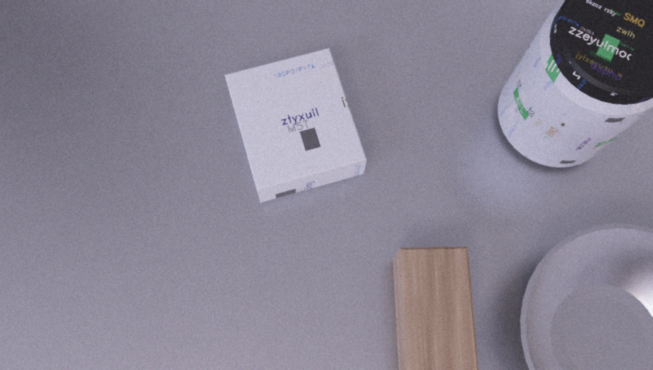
Of the point at 325,46 and the point at 652,68, the one in front from the camera's view is the point at 652,68.
The depth of the box near 296,124 is 407 millimetres.
A string stretched from the point at 547,10 to the box near 296,124 would measure 208 millimetres.
In the comparison between the point at 592,247 and the point at 547,10, the closer to the camera is the point at 592,247.
The camera's distance to the point at 599,18 comes out to 341 millimetres.
In this image, the depth of the point at 110,224 is roughly 416 millimetres.
